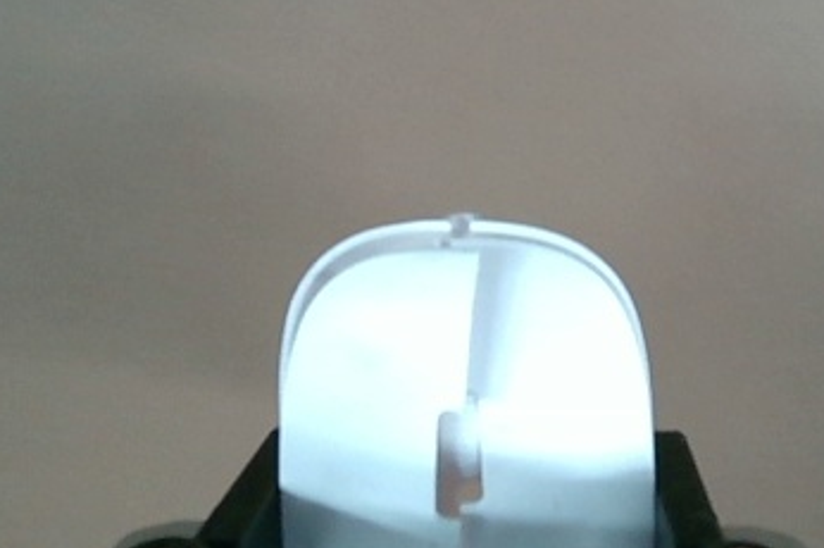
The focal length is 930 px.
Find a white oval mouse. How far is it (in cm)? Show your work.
Pixel: (465, 399)
Opposite edges: (282, 471), (651, 465)
Size in the image = √((651 - 282)² + (471 - 465)²) = 369 px
True size ≈ 5.3 cm
Distance = focal length × true size / size in the image = 930 × 5.3 / 369 = 13.4 cm
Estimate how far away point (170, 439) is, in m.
0.38
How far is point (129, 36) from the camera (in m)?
0.35
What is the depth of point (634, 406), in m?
0.13
